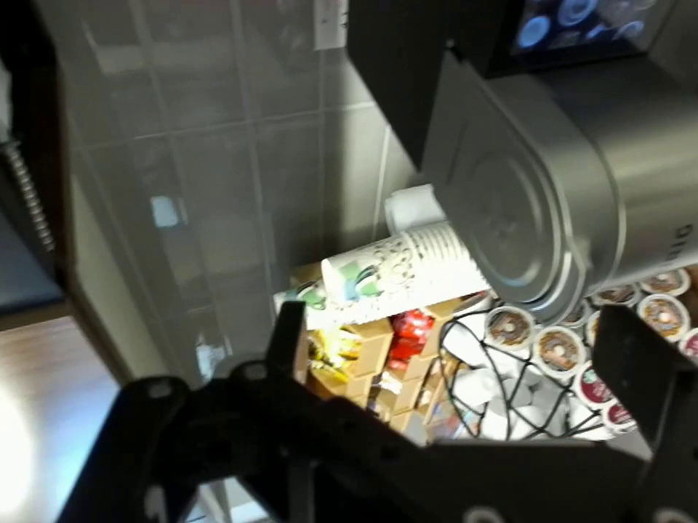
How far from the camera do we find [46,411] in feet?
1.478

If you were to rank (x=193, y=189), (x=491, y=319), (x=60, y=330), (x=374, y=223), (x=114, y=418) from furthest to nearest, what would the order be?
(x=374, y=223)
(x=193, y=189)
(x=491, y=319)
(x=60, y=330)
(x=114, y=418)

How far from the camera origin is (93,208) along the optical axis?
0.739 metres

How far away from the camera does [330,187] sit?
2.856 ft

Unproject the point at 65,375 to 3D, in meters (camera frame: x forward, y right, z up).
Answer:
(0.421, -0.225, -0.091)

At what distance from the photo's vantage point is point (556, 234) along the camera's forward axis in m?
0.285

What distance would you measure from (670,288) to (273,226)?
0.580 meters

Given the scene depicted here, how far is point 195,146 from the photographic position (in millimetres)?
721

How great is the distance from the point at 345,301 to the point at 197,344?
0.505 m

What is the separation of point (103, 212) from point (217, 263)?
0.217 m

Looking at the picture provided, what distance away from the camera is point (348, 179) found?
2.854 ft

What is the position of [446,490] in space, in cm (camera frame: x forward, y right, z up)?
(7.3, 1.3, -3.2)

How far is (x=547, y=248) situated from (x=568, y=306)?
3.5cm

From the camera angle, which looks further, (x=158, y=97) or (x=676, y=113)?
(x=158, y=97)

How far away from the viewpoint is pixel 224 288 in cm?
98.3

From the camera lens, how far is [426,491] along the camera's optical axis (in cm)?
7.3

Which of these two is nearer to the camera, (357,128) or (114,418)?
(114,418)

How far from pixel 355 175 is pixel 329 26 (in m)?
0.261

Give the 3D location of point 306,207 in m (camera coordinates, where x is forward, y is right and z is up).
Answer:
(0.887, -0.071, 0.090)

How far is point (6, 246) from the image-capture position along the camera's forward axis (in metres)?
0.319

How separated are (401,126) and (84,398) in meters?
0.356

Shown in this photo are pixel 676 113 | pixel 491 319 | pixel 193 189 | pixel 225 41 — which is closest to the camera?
pixel 676 113

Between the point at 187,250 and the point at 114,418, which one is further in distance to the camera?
the point at 187,250
